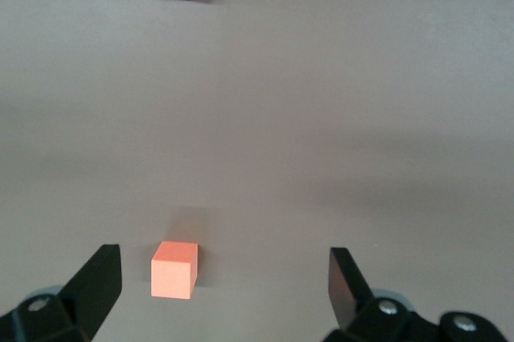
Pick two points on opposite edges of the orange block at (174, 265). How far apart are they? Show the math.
Real span ≈ 8.2 cm
Opposite edges: (174, 242), (174, 297)
Apparent span = 297 - 242 = 55 px
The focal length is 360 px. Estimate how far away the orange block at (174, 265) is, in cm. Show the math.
Distance = focal length · real span / apparent span = 360 · 8.2 / 55 = 53.7 cm
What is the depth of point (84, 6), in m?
0.52
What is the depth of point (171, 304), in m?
0.61
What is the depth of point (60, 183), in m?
0.57
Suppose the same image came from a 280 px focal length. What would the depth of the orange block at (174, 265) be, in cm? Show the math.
Distance = focal length · real span / apparent span = 280 · 8.2 / 55 = 41.7 cm
